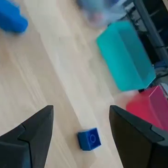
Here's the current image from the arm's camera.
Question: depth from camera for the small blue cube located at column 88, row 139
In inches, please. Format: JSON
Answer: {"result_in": 10.0}

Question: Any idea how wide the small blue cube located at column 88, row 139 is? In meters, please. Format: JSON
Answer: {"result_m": 0.038}

